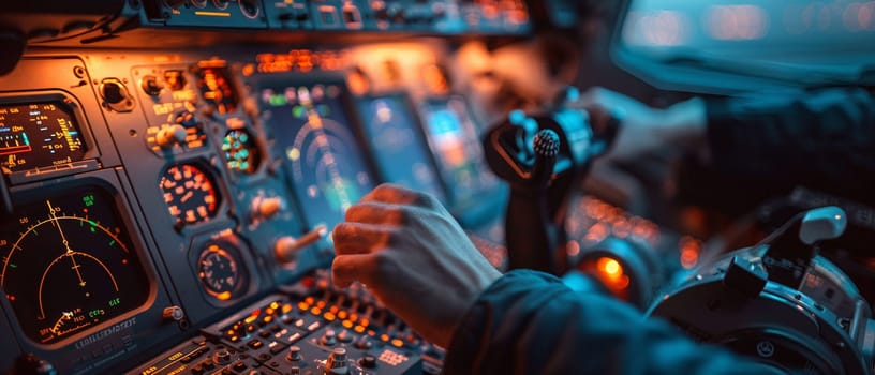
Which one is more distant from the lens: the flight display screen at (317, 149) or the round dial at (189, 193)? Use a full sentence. Between the flight display screen at (317, 149) and the round dial at (189, 193), the object deeper in the scene is the flight display screen.
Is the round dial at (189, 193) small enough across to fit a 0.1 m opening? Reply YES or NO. YES.
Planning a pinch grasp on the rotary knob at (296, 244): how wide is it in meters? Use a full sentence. The span of the rotary knob at (296, 244) from edge to edge is 0.022 m.
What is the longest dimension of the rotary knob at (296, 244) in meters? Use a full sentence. In the real world, the longest dimension of the rotary knob at (296, 244) is about 0.060 m.
